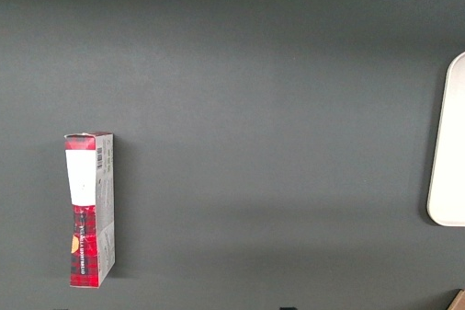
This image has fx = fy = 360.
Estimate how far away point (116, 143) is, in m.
0.525
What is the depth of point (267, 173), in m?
0.536
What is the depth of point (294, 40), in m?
0.501
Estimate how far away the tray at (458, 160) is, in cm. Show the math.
Real size ≈ 25.3 cm
Edge pixels: (458, 56), (458, 226)
Apparent size = 226 − 56 = 170 px
Distance = focal length × real size / apparent size = 360 × 25.3 / 170 = 53.6 cm
